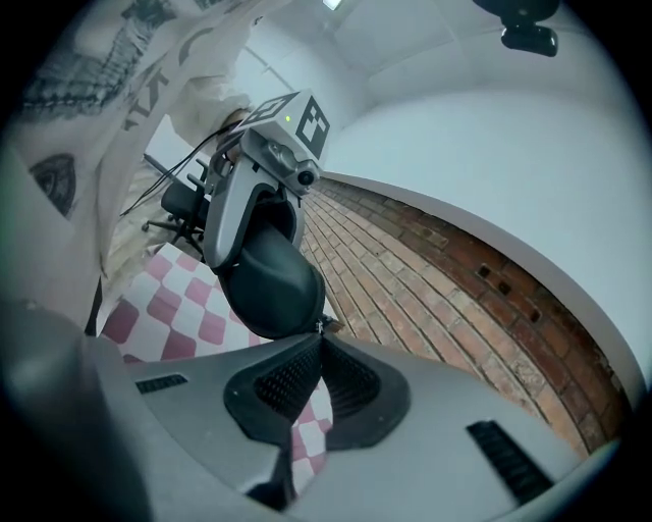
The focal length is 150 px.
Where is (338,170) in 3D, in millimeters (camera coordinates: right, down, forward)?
(86, -668, 1054)

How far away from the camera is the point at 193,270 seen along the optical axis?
0.378 meters

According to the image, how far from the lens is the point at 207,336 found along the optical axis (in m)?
0.293

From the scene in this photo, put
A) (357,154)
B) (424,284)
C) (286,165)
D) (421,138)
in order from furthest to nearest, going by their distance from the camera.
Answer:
(357,154)
(421,138)
(424,284)
(286,165)

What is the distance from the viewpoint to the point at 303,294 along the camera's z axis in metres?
0.104

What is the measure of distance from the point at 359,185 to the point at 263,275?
0.968 metres

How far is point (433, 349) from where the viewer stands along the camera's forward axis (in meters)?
0.332

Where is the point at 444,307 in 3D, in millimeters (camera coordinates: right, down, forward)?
(336, 135, 369)

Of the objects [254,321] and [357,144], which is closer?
[254,321]

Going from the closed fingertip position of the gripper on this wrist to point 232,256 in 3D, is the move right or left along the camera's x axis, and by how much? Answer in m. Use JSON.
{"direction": "left", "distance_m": 0.064}

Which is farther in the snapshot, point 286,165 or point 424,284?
point 424,284

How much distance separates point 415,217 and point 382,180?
22.4 cm

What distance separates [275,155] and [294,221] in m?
0.077

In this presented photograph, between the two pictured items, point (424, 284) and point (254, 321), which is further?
point (424, 284)

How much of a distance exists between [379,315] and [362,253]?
0.961 ft

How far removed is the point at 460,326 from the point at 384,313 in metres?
0.232

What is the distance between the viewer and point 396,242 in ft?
1.948

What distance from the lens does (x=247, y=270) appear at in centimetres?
10.6

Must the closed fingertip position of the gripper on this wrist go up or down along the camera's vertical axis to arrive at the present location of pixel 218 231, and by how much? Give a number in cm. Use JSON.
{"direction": "up", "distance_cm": 7.4}

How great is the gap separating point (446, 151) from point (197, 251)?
2060 mm

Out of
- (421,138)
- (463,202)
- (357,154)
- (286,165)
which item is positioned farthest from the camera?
(357,154)

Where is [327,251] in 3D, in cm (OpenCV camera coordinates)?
(0.2, -5.0, 85.2)

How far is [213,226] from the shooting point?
10.3cm

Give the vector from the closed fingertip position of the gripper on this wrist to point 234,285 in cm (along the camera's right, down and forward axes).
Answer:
(-6.4, -3.3, 0.1)

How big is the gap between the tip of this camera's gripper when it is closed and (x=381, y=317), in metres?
0.436

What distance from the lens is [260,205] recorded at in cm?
16.0

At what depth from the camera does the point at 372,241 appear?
2.245 ft
